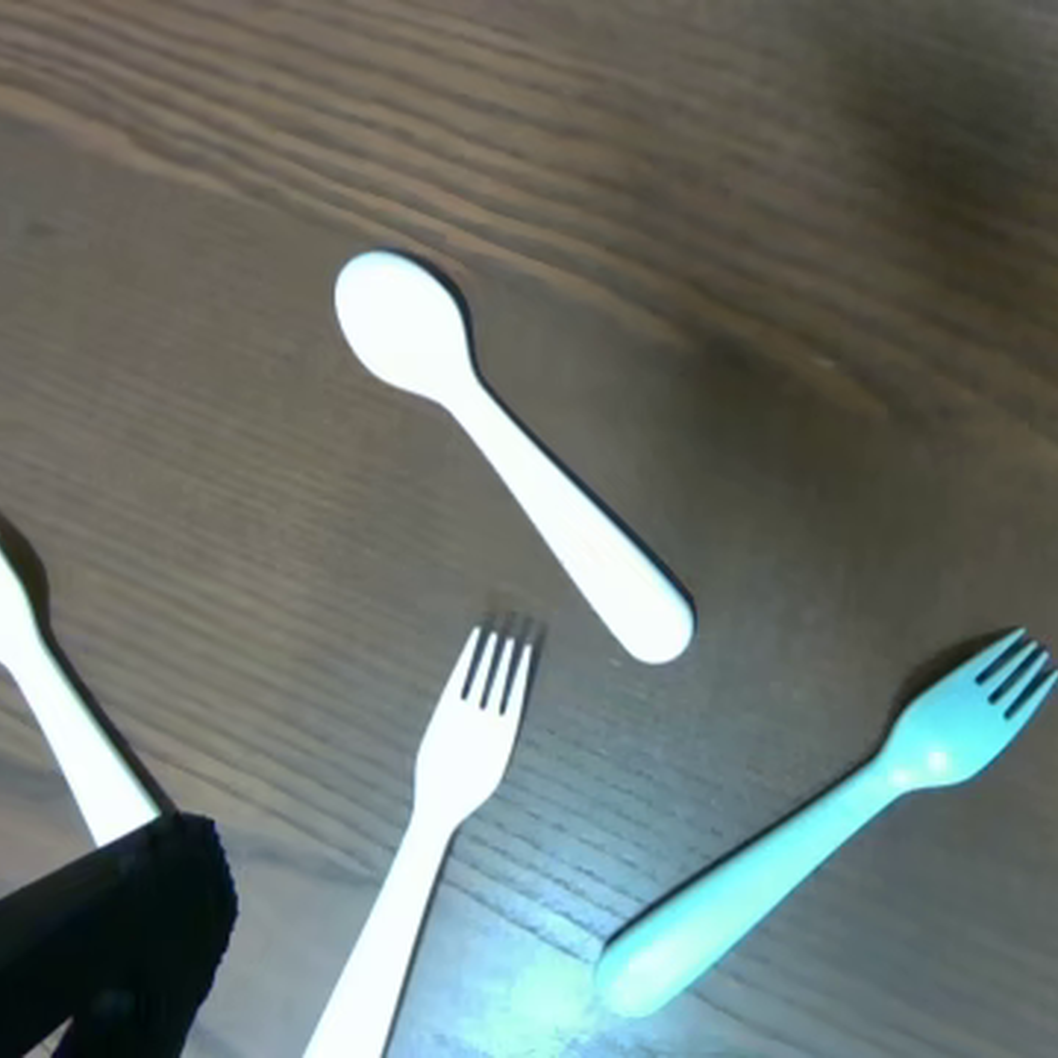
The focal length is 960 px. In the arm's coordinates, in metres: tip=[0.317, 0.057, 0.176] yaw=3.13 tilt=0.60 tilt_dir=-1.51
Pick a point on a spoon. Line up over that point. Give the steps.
Spoon: pixel (401, 312)
Going straight down, the gripper lands at: (684, 735)
Gap right in the picture ≈ -0.089 m
Gap up in the picture ≈ 0.128 m
Picture right, in the arm's axes = (cos(yaw), sin(yaw)) = (cos(3.13), sin(3.13)) = (-1.000, 0.012)
Picture up, in the arm's axes = (-sin(yaw), cos(yaw)) = (-0.012, -1.000)
Move = gap right × picture right + gap up × picture up = -0.089 × (-1.000, 0.012) + 0.128 × (-0.012, -1.000) = (0.087, -0.129) m
New position = tip + move = (0.317, 0.057) + (0.087, -0.129) = (0.404, -0.072) m
Distance to move = √(0.087² + (-0.129)²) = 0.156 m
Lined up to begin with (within 0.02 m)? 0.156 ≥ 0.02, so no
